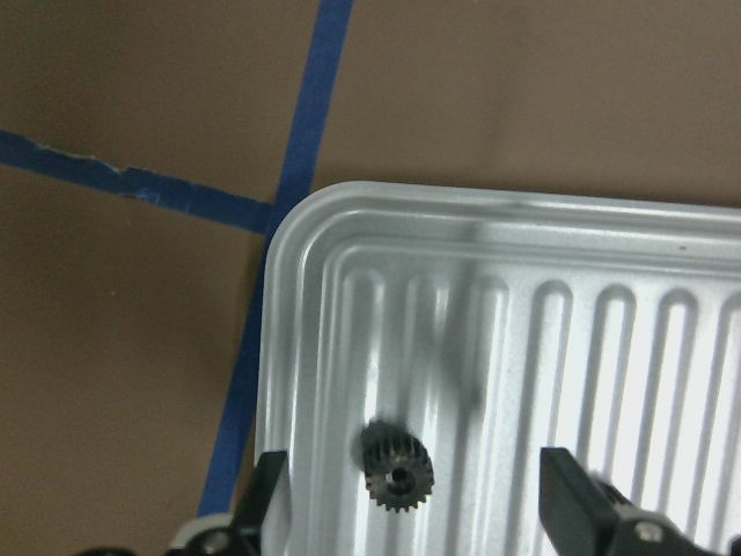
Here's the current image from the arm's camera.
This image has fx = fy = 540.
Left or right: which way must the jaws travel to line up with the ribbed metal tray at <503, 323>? Pretty sure it's right.
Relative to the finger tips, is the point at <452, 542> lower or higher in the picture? In the picture, the point at <452, 542> appears lower than the finger tips.
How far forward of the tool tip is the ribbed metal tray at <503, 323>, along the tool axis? About 0.016 m along the axis.
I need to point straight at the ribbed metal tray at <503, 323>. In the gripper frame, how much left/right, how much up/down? The gripper should go 0.030 m to the right and 0.043 m up.
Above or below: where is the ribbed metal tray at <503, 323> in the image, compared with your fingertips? In the image, the ribbed metal tray at <503, 323> is above the fingertips.
